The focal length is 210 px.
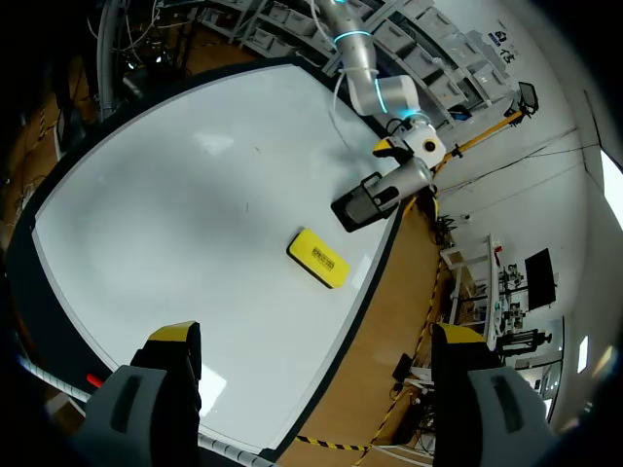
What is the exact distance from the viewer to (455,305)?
1.853 metres

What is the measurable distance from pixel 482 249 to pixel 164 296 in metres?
3.549

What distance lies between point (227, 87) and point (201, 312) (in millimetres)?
487

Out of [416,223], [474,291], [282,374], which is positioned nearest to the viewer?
[282,374]

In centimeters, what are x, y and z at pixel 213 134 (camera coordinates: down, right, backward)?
(-19.5, -19.3, -31.6)

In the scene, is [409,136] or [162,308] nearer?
[162,308]

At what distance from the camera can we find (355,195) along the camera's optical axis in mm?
374

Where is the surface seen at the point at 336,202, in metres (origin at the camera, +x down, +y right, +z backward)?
(-0.073, 0.041, -0.419)

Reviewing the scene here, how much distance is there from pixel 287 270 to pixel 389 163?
503mm

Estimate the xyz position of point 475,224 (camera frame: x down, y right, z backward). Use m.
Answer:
(-0.196, 2.239, -2.253)

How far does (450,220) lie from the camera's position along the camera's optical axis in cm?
245.9

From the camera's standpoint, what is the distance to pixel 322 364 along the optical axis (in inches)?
11.92

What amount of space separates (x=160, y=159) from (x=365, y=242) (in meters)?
0.436

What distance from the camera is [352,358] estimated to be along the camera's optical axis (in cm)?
119.8

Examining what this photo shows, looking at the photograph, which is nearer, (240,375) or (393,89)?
(240,375)

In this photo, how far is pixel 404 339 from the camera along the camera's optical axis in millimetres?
1509

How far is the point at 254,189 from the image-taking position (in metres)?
0.334

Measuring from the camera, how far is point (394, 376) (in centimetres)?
134.2

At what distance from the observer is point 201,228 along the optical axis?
0.268 m

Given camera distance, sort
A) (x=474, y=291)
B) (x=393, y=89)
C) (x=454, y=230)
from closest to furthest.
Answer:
(x=393, y=89), (x=454, y=230), (x=474, y=291)

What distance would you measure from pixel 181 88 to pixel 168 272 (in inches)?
16.07

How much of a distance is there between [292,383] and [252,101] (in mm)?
578

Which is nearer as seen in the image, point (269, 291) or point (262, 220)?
point (269, 291)
